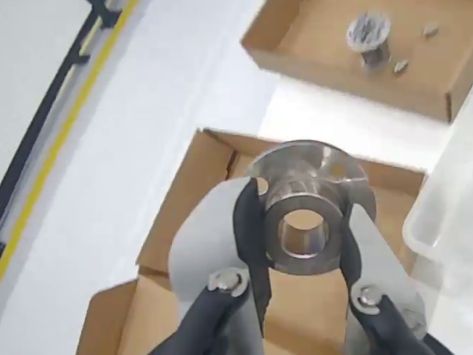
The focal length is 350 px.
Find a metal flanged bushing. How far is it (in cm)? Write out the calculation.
Pixel: (308, 182)
Endpoints: (300, 141), (331, 270)
Span in the image = sqrt((331 - 300)^2 + (270 - 141)^2) = 133 px
Actual span: about 5.2 cm
Distance = focal length * actual span / span in the image = 350 * 5.2 / 133 = 13.7 cm
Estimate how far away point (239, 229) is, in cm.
11.0
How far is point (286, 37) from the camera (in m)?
0.54
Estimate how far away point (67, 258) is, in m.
1.37
